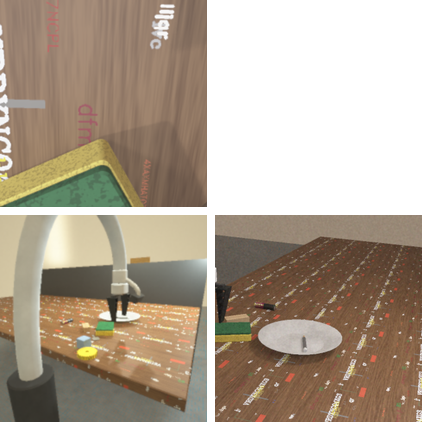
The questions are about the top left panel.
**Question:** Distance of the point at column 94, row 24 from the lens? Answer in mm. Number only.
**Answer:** 136

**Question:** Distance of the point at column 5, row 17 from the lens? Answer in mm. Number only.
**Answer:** 134

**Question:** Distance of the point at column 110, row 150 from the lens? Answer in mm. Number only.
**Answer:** 151

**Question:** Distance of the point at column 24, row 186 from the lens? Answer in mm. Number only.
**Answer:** 147

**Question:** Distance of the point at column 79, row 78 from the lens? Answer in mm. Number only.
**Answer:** 144

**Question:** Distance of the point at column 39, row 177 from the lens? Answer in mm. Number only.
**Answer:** 148

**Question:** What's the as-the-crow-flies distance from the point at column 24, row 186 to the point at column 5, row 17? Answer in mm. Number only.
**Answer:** 65

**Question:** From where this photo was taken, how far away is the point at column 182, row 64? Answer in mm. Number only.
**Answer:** 143

